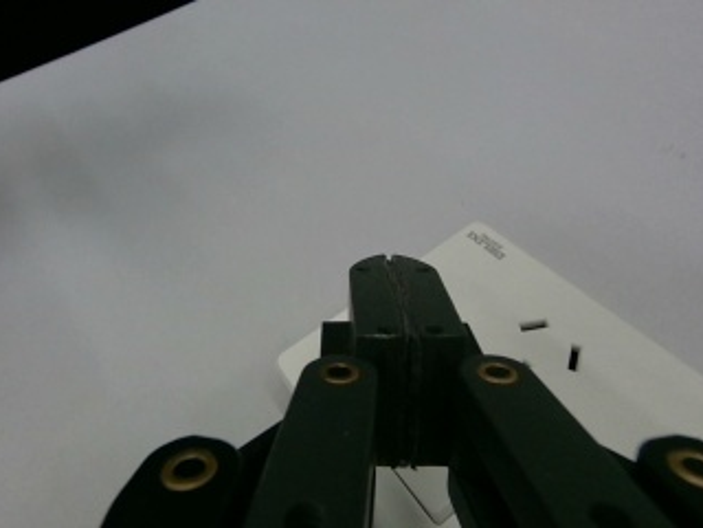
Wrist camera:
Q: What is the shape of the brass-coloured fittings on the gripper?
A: Round rings
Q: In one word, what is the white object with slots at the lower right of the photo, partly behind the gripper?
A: Socket
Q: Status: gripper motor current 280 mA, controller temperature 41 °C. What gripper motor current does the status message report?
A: 280 mA
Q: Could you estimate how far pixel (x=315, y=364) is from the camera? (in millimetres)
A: Roughly 73mm.
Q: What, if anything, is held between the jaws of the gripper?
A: Nothing visible
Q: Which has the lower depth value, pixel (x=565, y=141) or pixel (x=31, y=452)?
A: Going with pixel (x=31, y=452).
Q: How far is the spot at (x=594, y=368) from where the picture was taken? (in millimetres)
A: That's 126mm.
